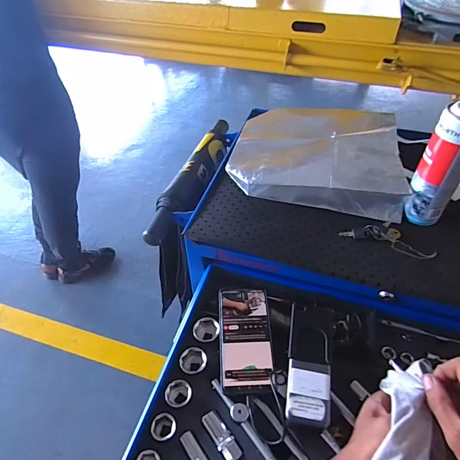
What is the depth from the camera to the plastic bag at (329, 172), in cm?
71.1
